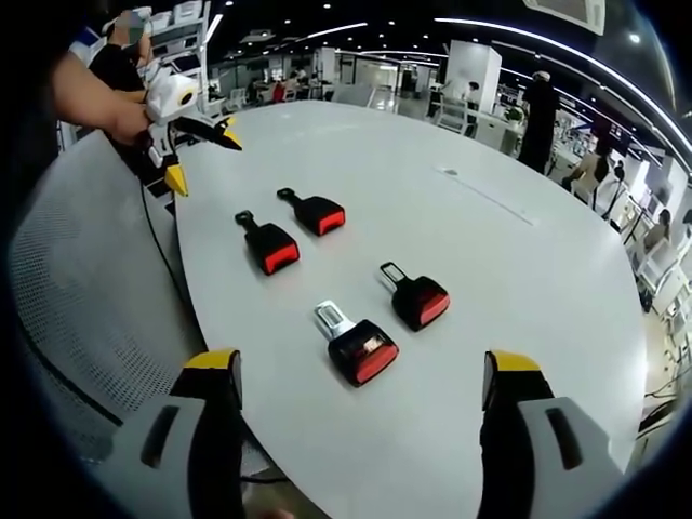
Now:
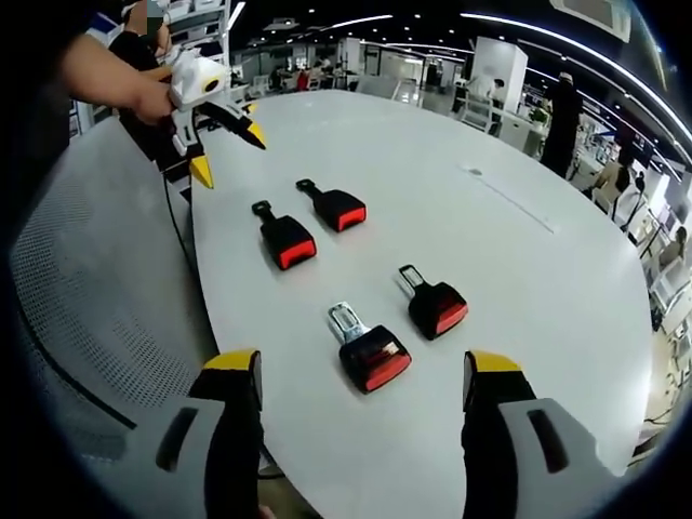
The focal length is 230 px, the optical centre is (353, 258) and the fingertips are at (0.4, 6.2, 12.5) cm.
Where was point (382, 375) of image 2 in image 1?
[371, 367]
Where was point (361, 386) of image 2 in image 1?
[352, 379]
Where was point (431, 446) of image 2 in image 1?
[426, 438]
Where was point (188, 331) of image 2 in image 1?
[180, 341]
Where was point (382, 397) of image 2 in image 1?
[372, 389]
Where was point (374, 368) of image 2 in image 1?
[362, 361]
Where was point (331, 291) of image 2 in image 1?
[315, 291]
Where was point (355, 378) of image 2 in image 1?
[345, 372]
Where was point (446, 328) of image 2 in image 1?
[430, 318]
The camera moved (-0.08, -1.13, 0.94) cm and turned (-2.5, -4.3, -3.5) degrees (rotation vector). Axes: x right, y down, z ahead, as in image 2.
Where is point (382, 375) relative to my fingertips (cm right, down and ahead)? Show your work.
Same point in image 1: (371, 367)
Lens distortion: too large to triangulate
Depth ~ 17.1 cm
Right of the camera ~ 2.4 cm
Down from the camera ~ 9.7 cm
Offset = (right, down, depth) - fingertips = (2.4, 9.7, 17.1) - (0.4, 6.2, 12.5) = (2.0, 3.5, 4.6) cm
Between the fingers? no
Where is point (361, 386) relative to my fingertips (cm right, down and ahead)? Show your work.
Same point in image 1: (352, 379)
Lens distortion: too large to triangulate
Depth ~ 17.1 cm
Right of the camera ~ 0.7 cm
Down from the camera ~ 10.7 cm
Offset = (right, down, depth) - fingertips = (0.7, 10.7, 17.1) - (0.4, 6.2, 12.5) = (0.3, 4.5, 4.6) cm
Between the fingers? no
